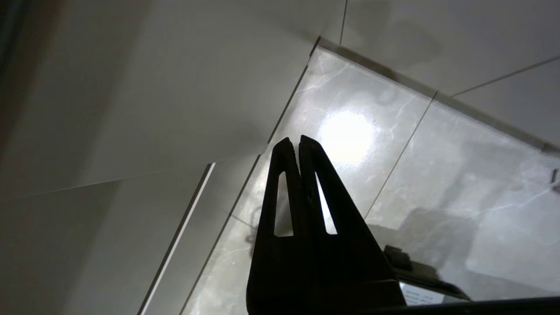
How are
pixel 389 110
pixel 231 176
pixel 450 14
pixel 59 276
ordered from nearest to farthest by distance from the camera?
pixel 59 276
pixel 450 14
pixel 231 176
pixel 389 110

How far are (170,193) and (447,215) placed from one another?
0.82 meters

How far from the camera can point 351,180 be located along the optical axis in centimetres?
92.1

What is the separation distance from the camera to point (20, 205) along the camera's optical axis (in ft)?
0.66

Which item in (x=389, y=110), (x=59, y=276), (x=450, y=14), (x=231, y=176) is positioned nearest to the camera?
(x=59, y=276)

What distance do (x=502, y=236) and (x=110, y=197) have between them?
102.5cm

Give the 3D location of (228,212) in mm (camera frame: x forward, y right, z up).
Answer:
(876, -155, -158)

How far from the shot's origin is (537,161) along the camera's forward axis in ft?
2.63

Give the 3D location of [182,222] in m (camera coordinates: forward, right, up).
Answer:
(0.525, -0.177, -0.114)

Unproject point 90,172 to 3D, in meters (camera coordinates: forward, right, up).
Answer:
(0.247, -0.164, -0.010)

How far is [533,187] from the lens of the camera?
0.81m

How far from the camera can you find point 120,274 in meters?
0.41

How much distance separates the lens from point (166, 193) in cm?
41.0

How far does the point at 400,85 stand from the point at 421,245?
1.667 feet

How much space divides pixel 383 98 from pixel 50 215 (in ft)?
2.85

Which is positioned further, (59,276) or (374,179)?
(374,179)

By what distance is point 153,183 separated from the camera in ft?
1.19

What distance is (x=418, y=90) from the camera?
866mm

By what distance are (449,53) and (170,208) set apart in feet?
1.91

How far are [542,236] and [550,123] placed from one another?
407 millimetres

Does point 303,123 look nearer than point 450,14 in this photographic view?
No

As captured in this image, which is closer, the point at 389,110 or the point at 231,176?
the point at 231,176

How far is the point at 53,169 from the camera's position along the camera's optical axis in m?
0.21
